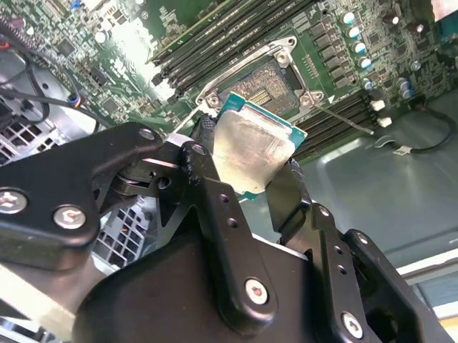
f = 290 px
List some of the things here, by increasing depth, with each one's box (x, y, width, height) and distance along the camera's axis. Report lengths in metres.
1. silver capacitor: [392, 3, 11, 15]; 0.218 m
2. black memory slot: [168, 0, 121, 79]; 0.225 m
3. black cable: [376, 105, 82, 49]; 0.229 m
4. black memory slot: [160, 0, 104, 75]; 0.236 m
5. black cable: [0, 88, 111, 44]; 0.242 m
6. green motherboard: [0, 0, 457, 136]; 0.245 m
7. black cable: [25, 58, 25, 66]; 0.260 m

